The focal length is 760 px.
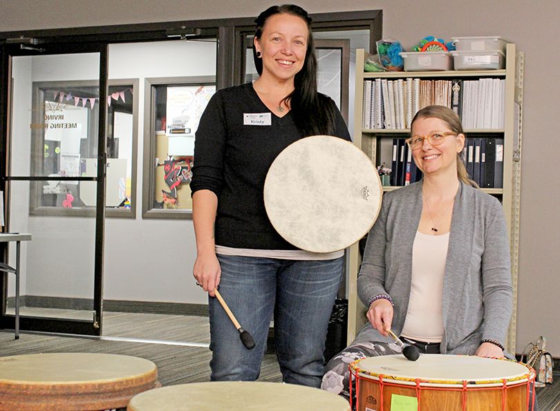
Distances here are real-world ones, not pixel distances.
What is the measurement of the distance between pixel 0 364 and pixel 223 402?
0.53m

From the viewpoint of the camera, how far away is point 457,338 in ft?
6.87

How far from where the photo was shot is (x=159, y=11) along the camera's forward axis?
5.25 m

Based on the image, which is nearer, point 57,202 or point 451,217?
point 451,217

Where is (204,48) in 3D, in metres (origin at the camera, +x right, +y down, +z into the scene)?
(-0.68, -1.42, 6.86)

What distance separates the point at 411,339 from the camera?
2.17 metres

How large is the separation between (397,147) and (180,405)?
3253 mm

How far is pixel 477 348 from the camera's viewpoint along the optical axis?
209 centimetres

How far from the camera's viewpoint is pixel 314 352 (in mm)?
2059

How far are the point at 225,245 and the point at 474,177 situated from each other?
2406 mm

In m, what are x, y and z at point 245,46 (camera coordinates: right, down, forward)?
(-0.23, -1.06, 5.07)

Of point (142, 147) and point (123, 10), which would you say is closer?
point (123, 10)

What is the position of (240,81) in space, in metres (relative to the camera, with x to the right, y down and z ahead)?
(-0.26, -0.82, 5.05)

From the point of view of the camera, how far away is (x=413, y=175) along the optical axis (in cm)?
431

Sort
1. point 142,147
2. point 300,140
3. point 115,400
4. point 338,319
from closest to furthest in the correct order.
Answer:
point 115,400 → point 300,140 → point 338,319 → point 142,147

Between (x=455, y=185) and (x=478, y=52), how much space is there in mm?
2023

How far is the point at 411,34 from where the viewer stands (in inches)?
184

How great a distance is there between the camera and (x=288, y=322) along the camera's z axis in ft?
6.74

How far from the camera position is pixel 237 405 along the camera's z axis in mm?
1296

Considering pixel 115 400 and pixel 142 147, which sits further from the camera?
pixel 142 147

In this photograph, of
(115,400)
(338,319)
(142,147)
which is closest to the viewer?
(115,400)

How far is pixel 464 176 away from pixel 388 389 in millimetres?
998

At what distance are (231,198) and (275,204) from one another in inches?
5.1
